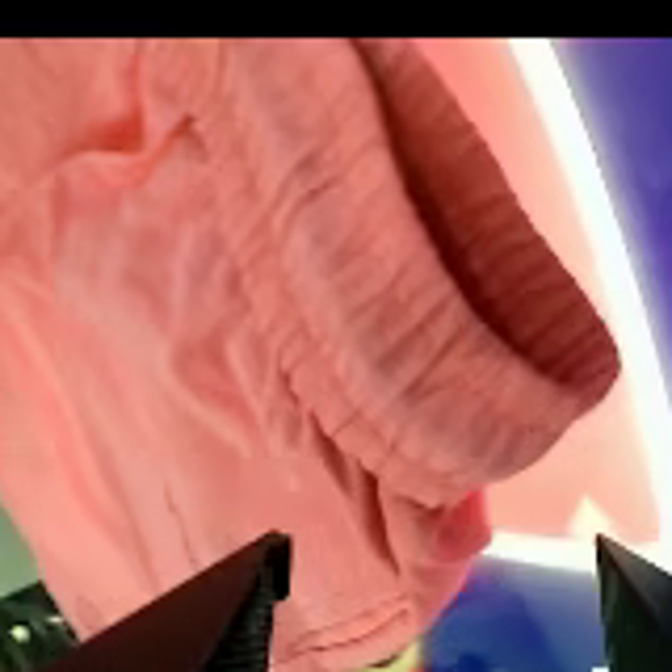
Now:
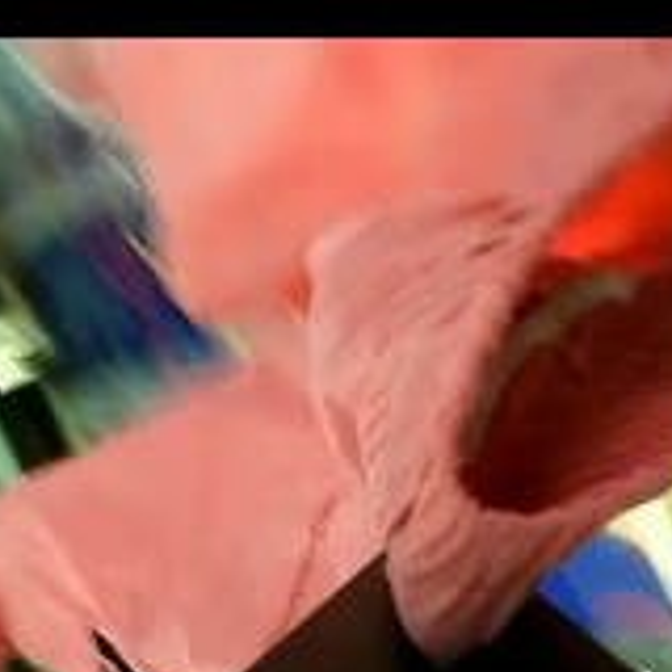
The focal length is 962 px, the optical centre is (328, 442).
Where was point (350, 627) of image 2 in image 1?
on the gripper
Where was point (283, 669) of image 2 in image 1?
on the gripper
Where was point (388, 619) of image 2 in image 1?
on the gripper
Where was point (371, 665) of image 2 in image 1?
on the gripper
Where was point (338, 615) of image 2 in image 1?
on the gripper
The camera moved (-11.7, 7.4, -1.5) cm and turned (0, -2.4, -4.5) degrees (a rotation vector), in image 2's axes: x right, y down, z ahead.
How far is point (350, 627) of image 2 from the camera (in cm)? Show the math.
In image 1: it moves with the camera, so can't triangulate
Depth by eye ≈ 12.6 cm
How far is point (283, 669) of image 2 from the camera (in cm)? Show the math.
In image 1: it moves with the camera, so can't triangulate
Depth by eye ≈ 11.3 cm
